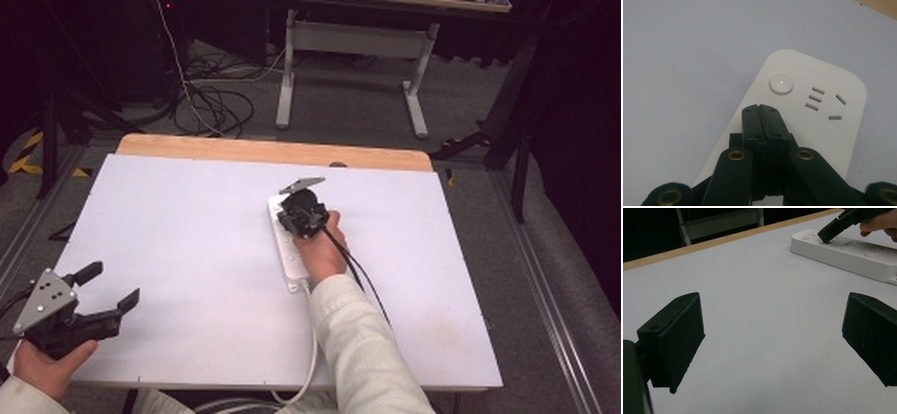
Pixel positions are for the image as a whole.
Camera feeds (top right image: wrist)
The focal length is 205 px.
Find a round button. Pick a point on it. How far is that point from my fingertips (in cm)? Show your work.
Where the fingertips would meet: at (752, 120), depth ~ 11.2 cm
Round button: at (782, 83), depth ~ 12.8 cm
Forward = object depth - fingertip depth = 12.8 - 11.2 = 1.6 cm
Right of the fingertips ~ 2.0 cm
Down from the fingertips ~ -2.3 cm
Distance = sqrt(forward**2 + right**2 + down**2) = sqrt(1.6**2 + 2.0**2 + (-2.3)**2) = 3.4 cm
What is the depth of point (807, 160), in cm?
6.5
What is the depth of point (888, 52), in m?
0.186
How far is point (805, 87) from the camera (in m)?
0.128
